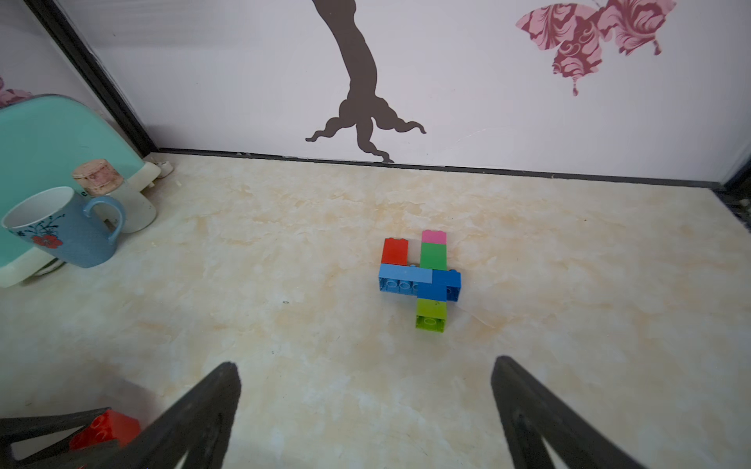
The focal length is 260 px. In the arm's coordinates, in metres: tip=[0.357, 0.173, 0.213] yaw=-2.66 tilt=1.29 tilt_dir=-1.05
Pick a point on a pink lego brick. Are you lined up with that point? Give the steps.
Pink lego brick: at (431, 237)
Spot straight below the gripper: (391, 467)
Offset right in the image ~ 0.068 m
Offset up in the image ~ 0.215 m
Image right, in the arm's axes = (cos(yaw), sin(yaw)) = (cos(-2.66), sin(-2.66)) = (-0.886, -0.463)
Image up, in the arm's axes = (-sin(yaw), cos(yaw)) = (0.463, -0.886)
Move = offset right * image right + offset up * image up = 0.068 * (-0.886, -0.463) + 0.215 * (0.463, -0.886) = (0.039, -0.222) m
New position = tip + move = (0.357, 0.173) + (0.039, -0.222) = (0.396, -0.049) m
Distance to move = sqrt(0.039**2 + (-0.222)**2) = 0.225 m
Lined up (within 0.02 m)? 0.225 >= 0.02, so no
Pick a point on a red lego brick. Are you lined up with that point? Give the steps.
Red lego brick: at (394, 246)
Spot straight below the gripper: (391, 467)
Offset right in the image ~ 0.019 m
Offset up in the image ~ 0.203 m
Image right, in the arm's axes = (cos(yaw), sin(yaw)) = (cos(-2.66), sin(-2.66)) = (-0.886, -0.463)
Image up, in the arm's axes = (-sin(yaw), cos(yaw)) = (0.463, -0.886)
Move = offset right * image right + offset up * image up = 0.019 * (-0.886, -0.463) + 0.203 * (0.463, -0.886) = (0.077, -0.189) m
New position = tip + move = (0.357, 0.173) + (0.077, -0.189) = (0.434, -0.016) m
Distance to move = sqrt(0.077**2 + (-0.189)**2) = 0.204 m
Lined up (within 0.02 m)? 0.204 >= 0.02, so no
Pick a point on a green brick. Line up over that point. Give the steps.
Green brick: at (434, 324)
Spot straight below the gripper: (391, 467)
Offset right in the image ~ 0.056 m
Offset up in the image ~ 0.114 m
Image right, in the arm's axes = (cos(yaw), sin(yaw)) = (cos(-2.66), sin(-2.66)) = (-0.886, -0.463)
Image up, in the arm's axes = (-sin(yaw), cos(yaw)) = (0.463, -0.886)
Move = offset right * image right + offset up * image up = 0.056 * (-0.886, -0.463) + 0.114 * (0.463, -0.886) = (0.003, -0.127) m
New position = tip + move = (0.357, 0.173) + (0.003, -0.127) = (0.360, 0.046) m
Distance to move = sqrt(0.003**2 + (-0.127)**2) = 0.127 m
Lined up before moving (within 0.02 m)? 0.127 >= 0.02, so no
